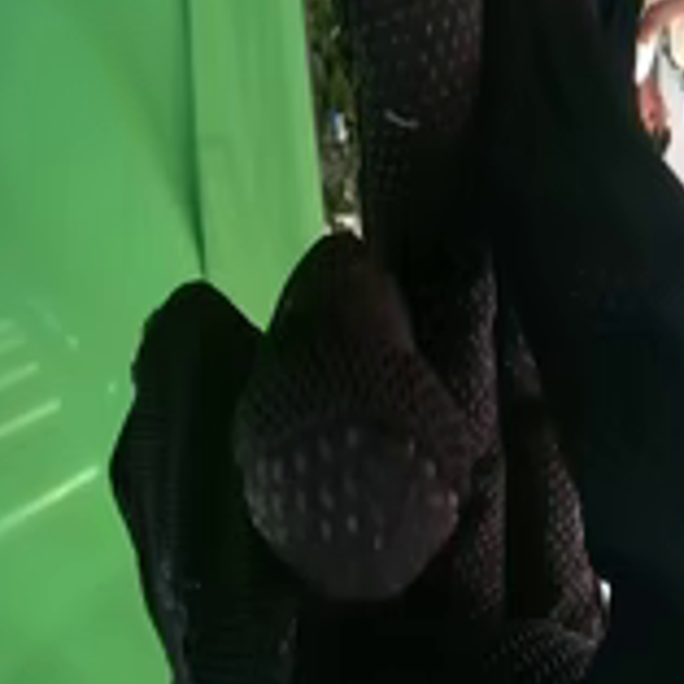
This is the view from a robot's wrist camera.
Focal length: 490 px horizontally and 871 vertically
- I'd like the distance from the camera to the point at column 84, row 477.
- about 1050 millimetres
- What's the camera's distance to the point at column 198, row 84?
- about 1182 millimetres
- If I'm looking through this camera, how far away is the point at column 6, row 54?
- about 937 millimetres
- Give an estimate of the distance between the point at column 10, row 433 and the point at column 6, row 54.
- about 393 millimetres
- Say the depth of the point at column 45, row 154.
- about 983 millimetres
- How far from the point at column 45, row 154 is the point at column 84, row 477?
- about 367 millimetres
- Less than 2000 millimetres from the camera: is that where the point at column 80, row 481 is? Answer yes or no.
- yes
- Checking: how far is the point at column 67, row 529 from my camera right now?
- about 1032 millimetres
